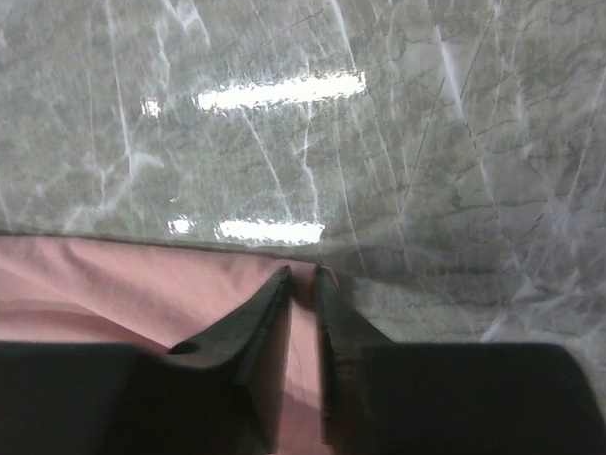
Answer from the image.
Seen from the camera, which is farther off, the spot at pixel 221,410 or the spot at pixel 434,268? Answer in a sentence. Seen from the camera, of the spot at pixel 221,410 and the spot at pixel 434,268 the further one is the spot at pixel 434,268.
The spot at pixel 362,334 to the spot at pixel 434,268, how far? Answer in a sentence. The spot at pixel 362,334 and the spot at pixel 434,268 sit about 66 mm from each other.
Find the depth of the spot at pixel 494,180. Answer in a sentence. The spot at pixel 494,180 has a depth from the camera of 120 mm.
